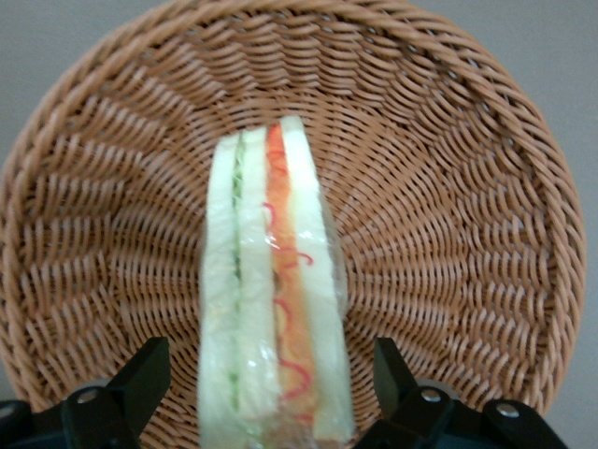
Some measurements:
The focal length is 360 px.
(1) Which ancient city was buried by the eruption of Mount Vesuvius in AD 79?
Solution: Pompeii
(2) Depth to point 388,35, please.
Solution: Roughly 0.168 m.
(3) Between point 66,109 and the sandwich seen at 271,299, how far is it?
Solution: Roughly 0.130 m.
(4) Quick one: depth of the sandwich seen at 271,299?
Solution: Roughly 0.127 m.
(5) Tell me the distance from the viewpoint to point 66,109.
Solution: Roughly 0.164 m.
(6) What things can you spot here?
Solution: A wicker basket, a wrapped sandwich, black gripper fingers, a grey surface
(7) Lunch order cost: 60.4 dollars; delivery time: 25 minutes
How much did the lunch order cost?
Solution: 60.4 dollars
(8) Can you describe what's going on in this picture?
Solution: A round wicker basket sits on a plain grey surface, seen from above. Inside it lies a wrapped sandwich with white bread and green and orange-red layers. Two black gripper fingers reach in from the bottom edge of the view.
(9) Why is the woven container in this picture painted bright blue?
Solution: It isn't blue; the woven container is a natural tan-brown colour.
